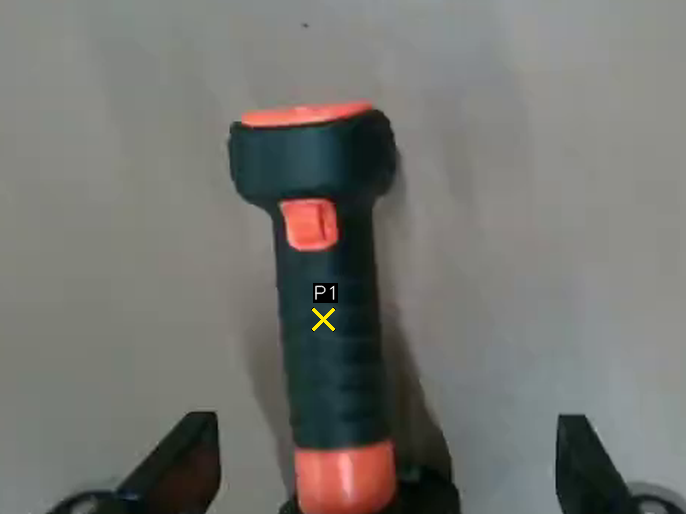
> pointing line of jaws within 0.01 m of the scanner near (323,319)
No
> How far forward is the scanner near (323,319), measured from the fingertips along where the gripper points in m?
Ignoring sideways offset, the scanner near (323,319) is ahead of the fingertips along the gripper's pointing direction by 0.020 m.
